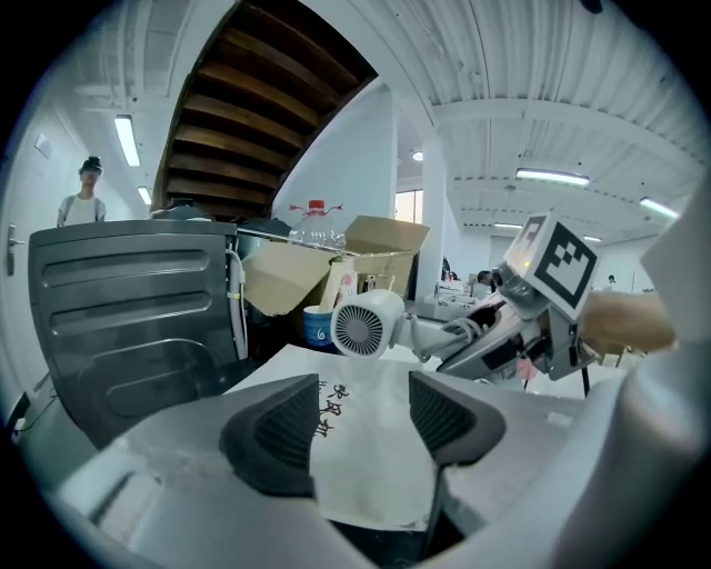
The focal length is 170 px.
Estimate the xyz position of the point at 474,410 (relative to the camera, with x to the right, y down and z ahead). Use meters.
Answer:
(0.037, 0.039, 0.040)

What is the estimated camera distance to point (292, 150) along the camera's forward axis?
4.404ft

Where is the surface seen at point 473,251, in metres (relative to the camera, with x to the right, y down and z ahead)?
(3.366, -1.096, 4.364)

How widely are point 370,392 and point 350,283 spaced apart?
264mm

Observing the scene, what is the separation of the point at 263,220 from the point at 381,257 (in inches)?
44.36

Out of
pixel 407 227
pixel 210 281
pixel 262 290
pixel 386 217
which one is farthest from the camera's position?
pixel 386 217

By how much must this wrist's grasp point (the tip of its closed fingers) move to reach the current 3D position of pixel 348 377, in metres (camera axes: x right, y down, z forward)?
(-0.028, 0.096, 0.154)

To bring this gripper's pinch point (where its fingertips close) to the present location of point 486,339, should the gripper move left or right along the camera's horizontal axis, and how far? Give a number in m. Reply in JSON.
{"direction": "right", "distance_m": 0.110}

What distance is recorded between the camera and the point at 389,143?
1.021 m

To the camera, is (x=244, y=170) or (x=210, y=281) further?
(x=244, y=170)

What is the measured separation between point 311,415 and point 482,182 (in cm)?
369.1

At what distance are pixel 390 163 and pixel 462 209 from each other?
11.908ft

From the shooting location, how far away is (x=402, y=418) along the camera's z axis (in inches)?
6.93

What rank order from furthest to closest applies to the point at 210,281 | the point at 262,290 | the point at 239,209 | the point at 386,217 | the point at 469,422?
the point at 239,209 > the point at 386,217 > the point at 262,290 > the point at 210,281 > the point at 469,422

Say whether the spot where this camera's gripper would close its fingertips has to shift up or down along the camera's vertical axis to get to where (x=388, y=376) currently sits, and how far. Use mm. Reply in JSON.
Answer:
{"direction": "down", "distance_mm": 93}

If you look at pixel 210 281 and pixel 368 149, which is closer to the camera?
pixel 210 281

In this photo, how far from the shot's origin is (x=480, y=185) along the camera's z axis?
7.645 feet

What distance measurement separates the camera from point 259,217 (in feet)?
6.170

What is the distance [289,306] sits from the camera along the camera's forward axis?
37.1 cm

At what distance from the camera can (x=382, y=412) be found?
18.8 centimetres

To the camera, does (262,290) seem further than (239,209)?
No

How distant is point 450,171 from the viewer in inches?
91.23

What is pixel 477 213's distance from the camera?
354.3cm

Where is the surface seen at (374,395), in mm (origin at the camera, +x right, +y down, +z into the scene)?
(22, 157, 223)

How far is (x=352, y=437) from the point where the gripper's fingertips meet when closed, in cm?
12.4

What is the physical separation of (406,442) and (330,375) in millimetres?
163

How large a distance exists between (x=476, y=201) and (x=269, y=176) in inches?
156.37
